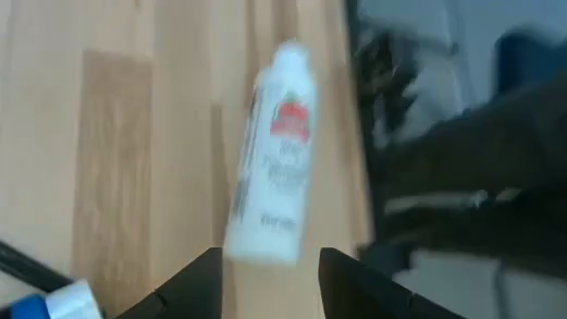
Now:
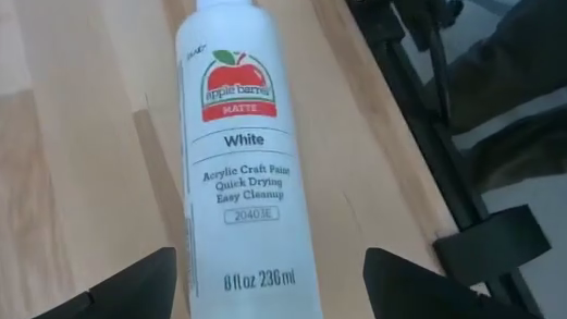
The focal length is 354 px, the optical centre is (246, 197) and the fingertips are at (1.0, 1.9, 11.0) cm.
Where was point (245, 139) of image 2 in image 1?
[290, 149]
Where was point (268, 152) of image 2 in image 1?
[299, 161]
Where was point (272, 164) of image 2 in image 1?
[299, 168]
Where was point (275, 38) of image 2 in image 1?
[317, 98]
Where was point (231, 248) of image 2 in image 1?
[269, 203]
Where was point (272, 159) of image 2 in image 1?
[300, 165]
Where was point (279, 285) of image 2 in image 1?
[287, 230]
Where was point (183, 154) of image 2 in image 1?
[249, 143]
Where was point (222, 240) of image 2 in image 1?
[265, 198]
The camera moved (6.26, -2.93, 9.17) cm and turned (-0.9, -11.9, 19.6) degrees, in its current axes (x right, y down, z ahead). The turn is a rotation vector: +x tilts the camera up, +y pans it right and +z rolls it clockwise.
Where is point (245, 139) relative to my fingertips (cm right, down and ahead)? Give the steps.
Same point in image 1: (290, 149)
Lens distortion: small
Without the rotation = (290, 149) rotated by (0.9, 11.9, -19.6) degrees = (345, 116)
Disparity in x = 345 - 245 = 100 px
Pixels from centre = 345 - 246 = 99 px
Depth = (focal length * move right - pixels from centre * move ahead) / disparity = (354 * 6.26 - 99 * 9.17) / 100 = (2216.04 - 907.83) / 100 = 1308.21 / 100 = 13.1 cm
Right of the camera = (x - centre x) * depth / focal length = (245 - 246) * 13.1 / 354 = 0.0 cm
Down from the camera = (y - centre y) * depth / focal length = (139 - 197) * 13.1 / 354 = -2.1 cm
From the fingertips = (right, down, depth) - fingertips = (0.0, -2.1, 13.1) - (1.0, 1.9, 11.0) = (-1.0, -4.0, 2.1) cm
Would the fingertips close on that exact spot? no
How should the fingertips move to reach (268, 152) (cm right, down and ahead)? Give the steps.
Same point in image 1: (299, 161)
Lens distortion: small
Without the rotation = (299, 161) rotated by (0.9, 11.9, -19.6) degrees = (359, 124)
Disparity in x = 359 - 268 = 91 px
Pixels from centre = 359 - 246 = 113 px
Depth = (focal length * move right - pixels from centre * move ahead) / disparity = (354 * 6.26 - 113 * 9.17) / 91 = (2216.04 - 1036.21) / 91 = 1179.83 / 91 = 13.0 cm
Right of the camera = (x - centre x) * depth / focal length = (268 - 246) * 13.0 / 354 = 0.8 cm
Down from the camera = (y - centre y) * depth / focal length = (152 - 197) * 13.0 / 354 = -1.7 cm
From the fingertips = (right, down, depth) - fingertips = (0.8, -1.7, 13.0) - (1.0, 1.9, 11.0) = (-0.2, -3.6, 2.0) cm
Would the fingertips close on that exact spot? no
